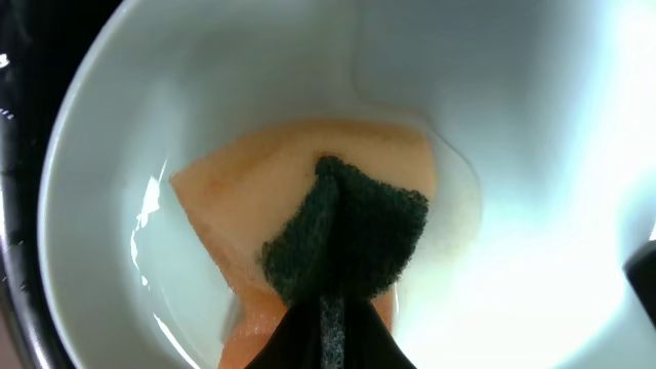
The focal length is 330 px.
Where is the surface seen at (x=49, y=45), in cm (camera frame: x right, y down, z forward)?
(-6.2, -3.1, 7.2)

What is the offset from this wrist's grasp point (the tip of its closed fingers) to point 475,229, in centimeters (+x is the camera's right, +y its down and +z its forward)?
(4.6, -2.0, 0.9)

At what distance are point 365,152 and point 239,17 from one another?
0.04 metres

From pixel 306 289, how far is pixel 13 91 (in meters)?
0.08

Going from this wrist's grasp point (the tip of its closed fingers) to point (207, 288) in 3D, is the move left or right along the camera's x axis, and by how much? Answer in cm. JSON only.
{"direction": "left", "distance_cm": 3.6}

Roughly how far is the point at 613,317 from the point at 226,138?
139 mm

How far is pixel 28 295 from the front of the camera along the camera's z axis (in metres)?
0.09

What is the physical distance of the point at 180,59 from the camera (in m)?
0.08

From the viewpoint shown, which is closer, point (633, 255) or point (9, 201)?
point (9, 201)

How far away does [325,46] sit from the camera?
0.08 meters

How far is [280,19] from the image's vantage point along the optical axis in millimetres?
77

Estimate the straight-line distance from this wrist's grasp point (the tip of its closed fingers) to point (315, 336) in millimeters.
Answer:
26

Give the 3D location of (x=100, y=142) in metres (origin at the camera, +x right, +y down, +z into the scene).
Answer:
(-0.056, -0.010, 0.080)

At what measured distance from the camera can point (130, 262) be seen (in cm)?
9.4

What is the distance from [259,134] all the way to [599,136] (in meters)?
0.10

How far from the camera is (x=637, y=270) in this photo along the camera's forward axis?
0.359ft

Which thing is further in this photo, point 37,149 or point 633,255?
point 633,255

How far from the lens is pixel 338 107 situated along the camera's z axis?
8.5 centimetres

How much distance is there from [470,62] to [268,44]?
5.0 centimetres

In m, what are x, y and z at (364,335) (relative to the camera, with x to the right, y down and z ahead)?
(0.006, 0.029, 0.064)

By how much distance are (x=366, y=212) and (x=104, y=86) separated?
2.68 inches

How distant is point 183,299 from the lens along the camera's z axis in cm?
10.1

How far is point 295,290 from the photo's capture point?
8.2 cm

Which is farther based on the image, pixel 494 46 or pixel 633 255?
pixel 633 255

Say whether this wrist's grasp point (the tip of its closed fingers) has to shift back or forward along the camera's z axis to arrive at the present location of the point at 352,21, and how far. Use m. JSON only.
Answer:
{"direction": "back", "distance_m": 0.018}
